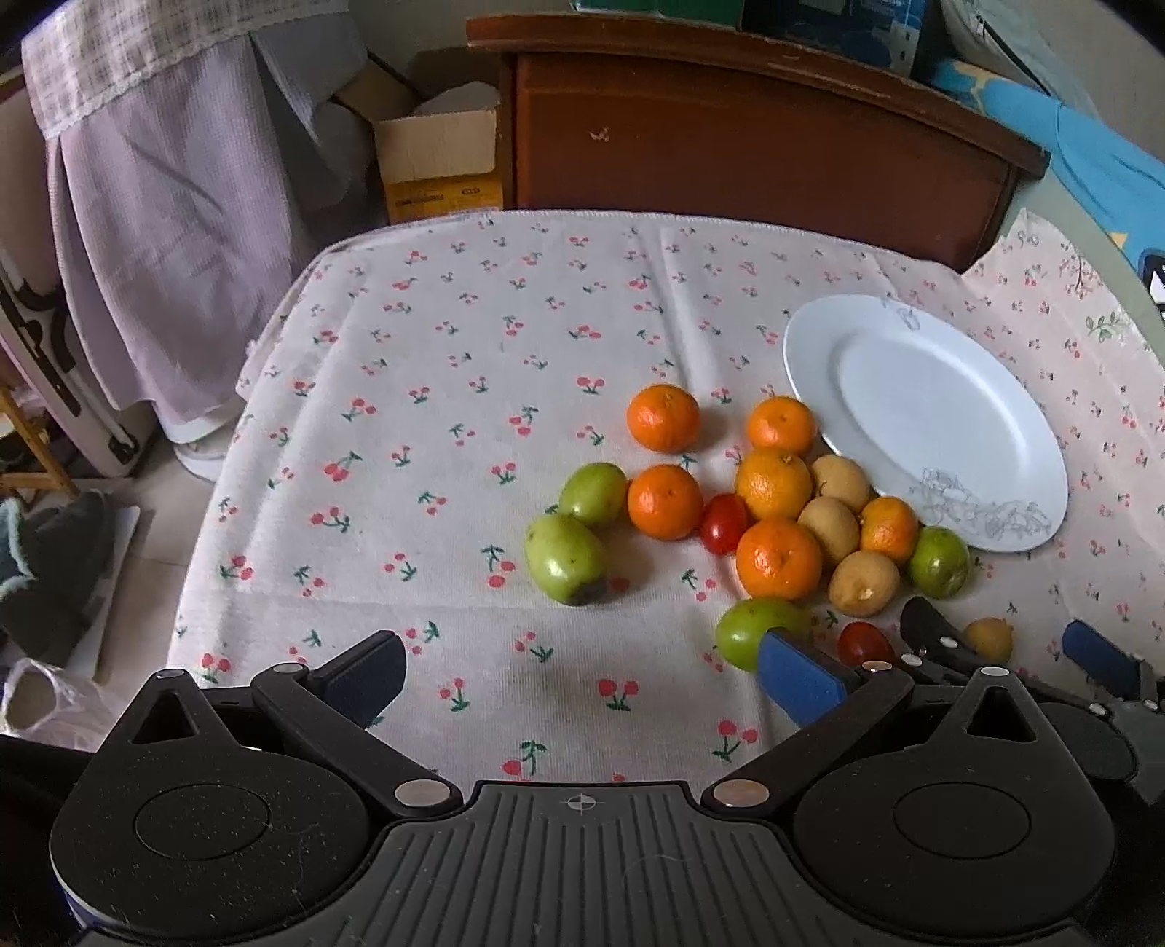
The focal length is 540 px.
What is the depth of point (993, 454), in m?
0.253
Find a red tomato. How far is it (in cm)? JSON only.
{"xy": [726, 514], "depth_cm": 20.6}
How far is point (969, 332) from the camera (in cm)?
34.0
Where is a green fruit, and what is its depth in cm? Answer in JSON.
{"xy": [564, 553], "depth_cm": 18.4}
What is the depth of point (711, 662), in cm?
18.5
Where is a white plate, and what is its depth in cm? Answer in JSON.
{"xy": [944, 432], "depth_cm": 26.1}
